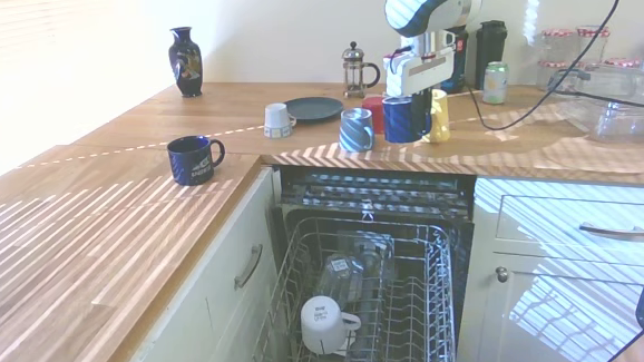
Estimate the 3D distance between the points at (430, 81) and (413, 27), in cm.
21.2
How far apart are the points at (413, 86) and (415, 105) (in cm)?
7.0
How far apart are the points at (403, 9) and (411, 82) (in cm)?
18.9
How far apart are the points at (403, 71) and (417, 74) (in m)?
0.046
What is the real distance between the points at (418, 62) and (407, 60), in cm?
3.8
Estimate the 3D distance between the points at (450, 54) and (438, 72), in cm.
5.4
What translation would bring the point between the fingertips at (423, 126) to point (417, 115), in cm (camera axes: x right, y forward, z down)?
-1.9, -1.3, -2.4
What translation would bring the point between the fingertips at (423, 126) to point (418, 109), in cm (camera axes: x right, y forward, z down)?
-1.9, -2.3, -3.5
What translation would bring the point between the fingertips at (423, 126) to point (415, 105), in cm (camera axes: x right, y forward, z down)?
-2.6, -2.2, -4.5
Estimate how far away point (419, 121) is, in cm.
97.2
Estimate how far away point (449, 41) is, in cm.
92.6
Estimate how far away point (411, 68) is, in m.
0.890
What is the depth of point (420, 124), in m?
0.973
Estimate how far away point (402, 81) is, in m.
0.875
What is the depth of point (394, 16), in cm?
76.5
